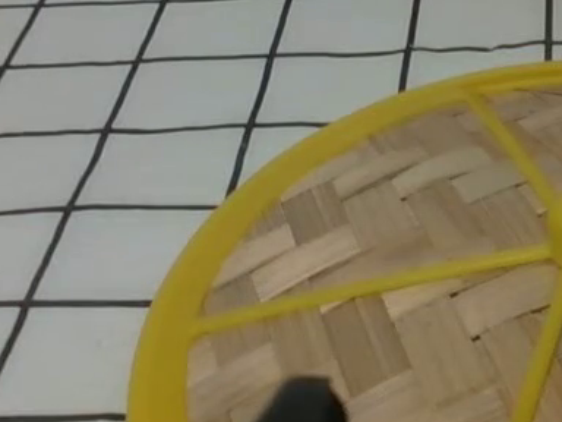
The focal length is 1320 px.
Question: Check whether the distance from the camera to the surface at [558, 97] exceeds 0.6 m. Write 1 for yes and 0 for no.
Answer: 0

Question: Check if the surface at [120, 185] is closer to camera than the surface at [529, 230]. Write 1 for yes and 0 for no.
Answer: 0

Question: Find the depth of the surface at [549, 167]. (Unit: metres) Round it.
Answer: 0.33 m

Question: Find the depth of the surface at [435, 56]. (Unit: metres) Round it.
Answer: 0.43 m

